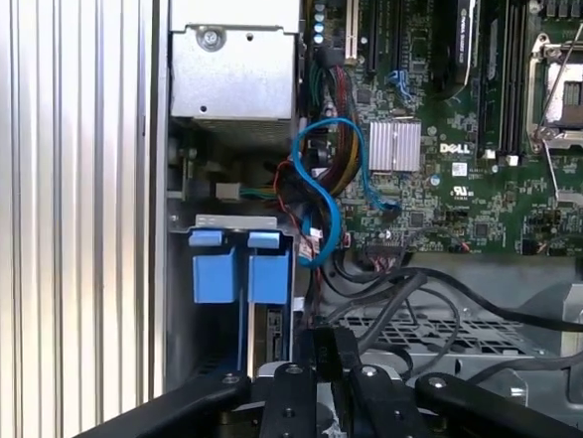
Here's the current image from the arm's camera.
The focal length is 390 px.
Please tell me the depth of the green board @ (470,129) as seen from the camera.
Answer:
0.341 m
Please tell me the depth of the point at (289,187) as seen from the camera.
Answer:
0.274 m
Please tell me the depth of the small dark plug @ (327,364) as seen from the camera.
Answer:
0.140 m
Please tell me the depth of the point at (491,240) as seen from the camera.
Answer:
0.347 m
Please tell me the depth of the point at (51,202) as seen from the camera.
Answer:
0.373 m
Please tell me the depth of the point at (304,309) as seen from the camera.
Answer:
0.272 m
